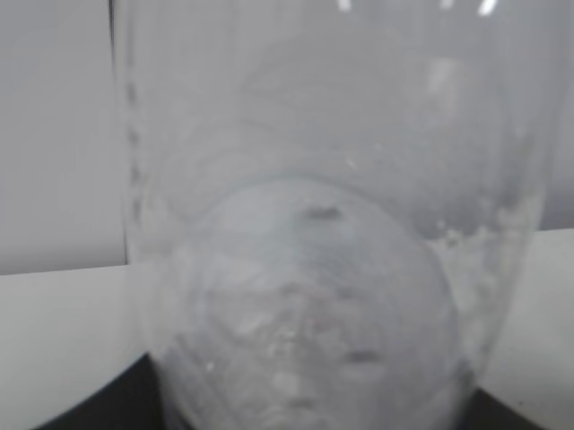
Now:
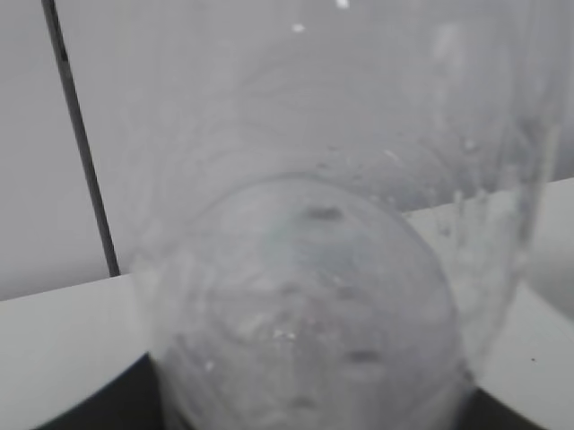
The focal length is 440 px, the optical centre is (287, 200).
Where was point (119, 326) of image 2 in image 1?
[129, 317]
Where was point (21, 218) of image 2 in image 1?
[50, 199]
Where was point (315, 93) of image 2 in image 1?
[346, 123]
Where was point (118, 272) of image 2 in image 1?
[131, 262]
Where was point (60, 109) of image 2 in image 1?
[105, 105]
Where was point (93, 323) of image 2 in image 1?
[105, 311]
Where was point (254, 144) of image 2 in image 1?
[280, 163]
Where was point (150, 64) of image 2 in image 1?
[196, 75]
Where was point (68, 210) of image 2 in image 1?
[95, 199]
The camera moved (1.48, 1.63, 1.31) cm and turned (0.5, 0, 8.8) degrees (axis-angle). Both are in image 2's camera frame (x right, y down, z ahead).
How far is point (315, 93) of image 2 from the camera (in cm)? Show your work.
Same point in image 1: (346, 123)
Lens distortion: small
Without the rotation = (346, 123) rotated by (-0.5, 0, -8.8) degrees = (334, 119)
Shift in y = 119 − 93 = 26 px
Pixels from centre = 119 − 200 = -81 px
Depth = (focal length × move down − pixels from centre × move ahead) / shift = (440 × 1.63 − (-81) × 1.31) / 26 = (717.2 − (-106.11)) / 26 = 823.31 / 26 = 31.7 cm
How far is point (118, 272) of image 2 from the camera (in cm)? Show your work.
Same point in image 1: (131, 262)
Lens distortion: small
Without the rotation = (131, 262) rotated by (-0.5, 0, -8.8) degrees = (142, 289)
Shift in x = 142 − 118 = 24 px
Pixels from centre = 142 − 287 = -145 px
Depth = (focal length × move right − pixels from centre × move ahead) / shift = (440 × 1.48 − (-145) × 1.31) / 24 = (651.2 − (-189.95)) / 24 = 841.15 / 24 = 35.0 cm
